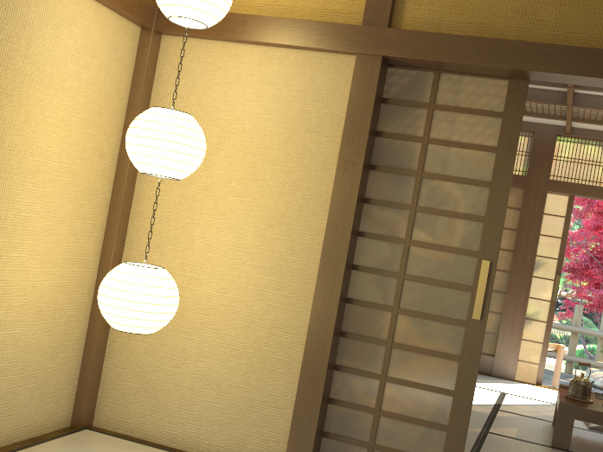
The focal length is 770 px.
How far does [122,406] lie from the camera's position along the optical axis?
431cm

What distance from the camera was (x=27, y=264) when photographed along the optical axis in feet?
12.3

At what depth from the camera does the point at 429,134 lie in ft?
13.1

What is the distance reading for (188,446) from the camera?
417 centimetres

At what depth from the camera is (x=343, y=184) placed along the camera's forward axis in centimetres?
393

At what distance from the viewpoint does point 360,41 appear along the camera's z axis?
3927 millimetres

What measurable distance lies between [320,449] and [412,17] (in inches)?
90.9

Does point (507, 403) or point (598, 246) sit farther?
point (598, 246)

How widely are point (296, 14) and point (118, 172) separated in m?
1.30

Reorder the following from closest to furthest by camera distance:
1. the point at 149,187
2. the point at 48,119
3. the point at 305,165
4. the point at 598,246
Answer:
the point at 48,119
the point at 305,165
the point at 149,187
the point at 598,246

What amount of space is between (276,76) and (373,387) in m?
1.73

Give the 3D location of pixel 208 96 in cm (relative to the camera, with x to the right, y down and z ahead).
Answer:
(-51, -71, 426)

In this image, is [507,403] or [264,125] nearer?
[264,125]

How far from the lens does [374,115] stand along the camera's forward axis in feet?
12.9

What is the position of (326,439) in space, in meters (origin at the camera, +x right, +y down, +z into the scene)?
(0.13, 1.13, 4.05)

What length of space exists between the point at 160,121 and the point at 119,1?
0.94 meters

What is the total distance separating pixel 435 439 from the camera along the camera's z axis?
12.7 feet

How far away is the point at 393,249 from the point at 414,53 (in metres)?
1.01

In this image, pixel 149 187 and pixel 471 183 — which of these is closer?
pixel 471 183

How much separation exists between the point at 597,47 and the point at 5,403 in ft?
10.9

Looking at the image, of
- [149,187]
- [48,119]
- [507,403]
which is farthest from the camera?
[507,403]

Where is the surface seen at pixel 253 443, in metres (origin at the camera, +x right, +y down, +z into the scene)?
(-0.25, 1.15, 4.05)

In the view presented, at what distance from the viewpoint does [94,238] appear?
422 cm
